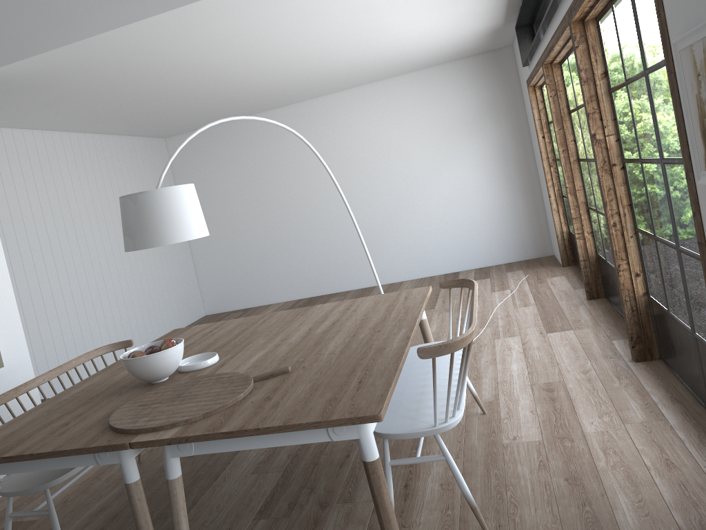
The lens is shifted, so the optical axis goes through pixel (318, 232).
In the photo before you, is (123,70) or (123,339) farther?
(123,339)

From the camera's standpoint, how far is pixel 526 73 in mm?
7049

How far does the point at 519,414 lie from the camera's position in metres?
3.48

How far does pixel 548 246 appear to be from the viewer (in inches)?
322

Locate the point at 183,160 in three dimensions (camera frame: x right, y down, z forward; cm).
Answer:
(-208, -111, 942)

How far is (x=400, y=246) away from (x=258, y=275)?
2213 mm

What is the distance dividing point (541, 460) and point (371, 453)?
1311mm

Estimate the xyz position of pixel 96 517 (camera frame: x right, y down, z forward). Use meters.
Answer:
(-1.22, 1.57, 3.37)

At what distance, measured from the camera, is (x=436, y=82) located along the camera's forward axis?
27.3 feet

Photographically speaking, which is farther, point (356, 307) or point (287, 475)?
point (356, 307)

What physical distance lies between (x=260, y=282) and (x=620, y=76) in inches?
262

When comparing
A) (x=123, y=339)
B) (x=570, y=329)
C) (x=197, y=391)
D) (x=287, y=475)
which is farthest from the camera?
(x=123, y=339)

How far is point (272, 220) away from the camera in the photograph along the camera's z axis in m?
9.16

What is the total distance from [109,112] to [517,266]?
17.5ft

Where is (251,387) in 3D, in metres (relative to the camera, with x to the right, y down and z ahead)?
(-0.27, 0.64, 2.51)

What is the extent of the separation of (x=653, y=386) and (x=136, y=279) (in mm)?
6269

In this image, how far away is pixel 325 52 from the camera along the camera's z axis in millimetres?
6115

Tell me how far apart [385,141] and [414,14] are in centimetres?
327

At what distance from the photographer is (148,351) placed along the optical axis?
2.96 meters

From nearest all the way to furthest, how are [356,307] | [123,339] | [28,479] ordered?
[28,479] → [356,307] → [123,339]

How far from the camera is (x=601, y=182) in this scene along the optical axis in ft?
12.5

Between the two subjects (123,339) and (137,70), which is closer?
(137,70)

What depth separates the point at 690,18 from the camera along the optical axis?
1.85 metres
